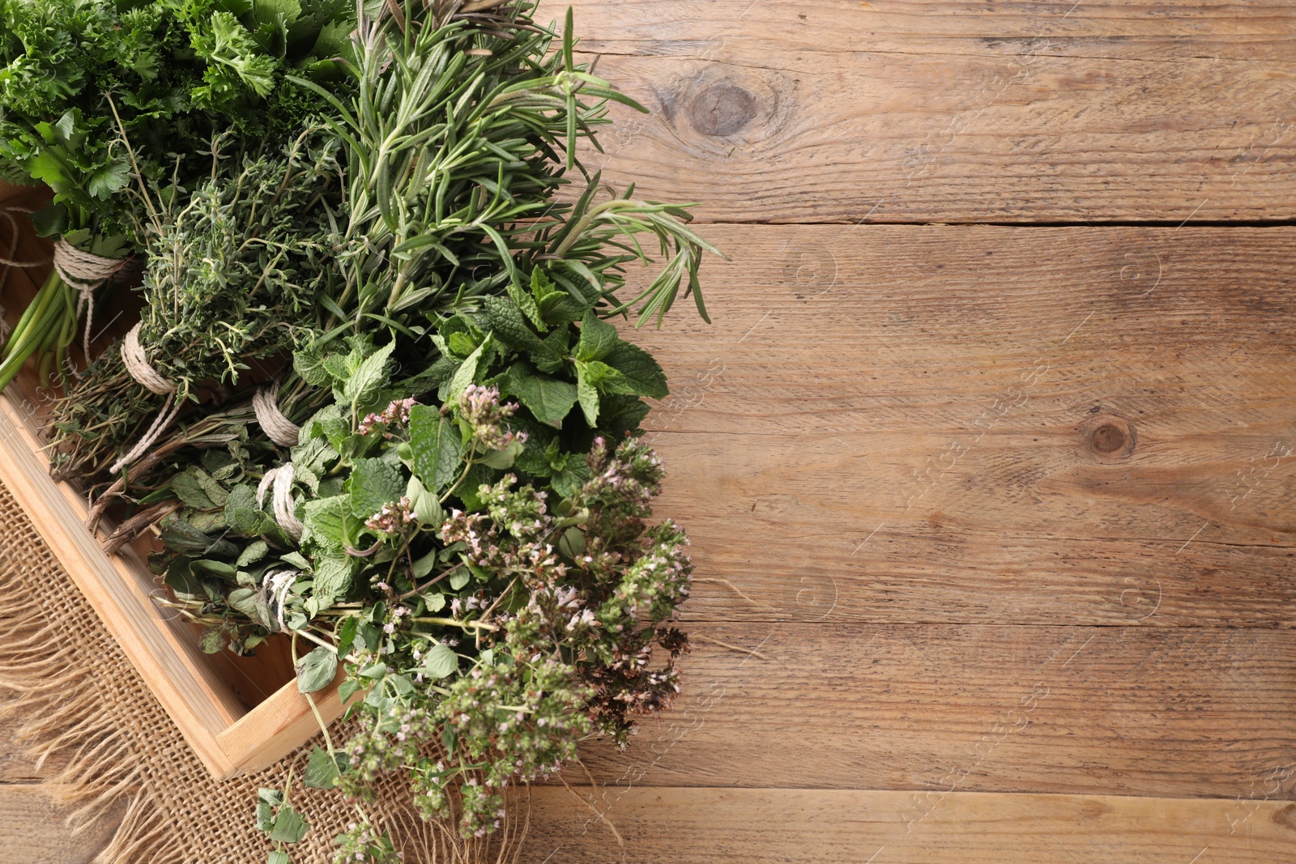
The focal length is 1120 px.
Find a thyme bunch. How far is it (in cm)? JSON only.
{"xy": [213, 291], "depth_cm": 45.9}
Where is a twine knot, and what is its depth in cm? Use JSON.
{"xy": [153, 386], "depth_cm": 49.5}
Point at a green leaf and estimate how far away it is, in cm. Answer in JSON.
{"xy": [433, 447], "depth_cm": 43.5}
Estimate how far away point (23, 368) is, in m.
0.53
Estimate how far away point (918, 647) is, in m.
0.65
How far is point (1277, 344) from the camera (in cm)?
66.7
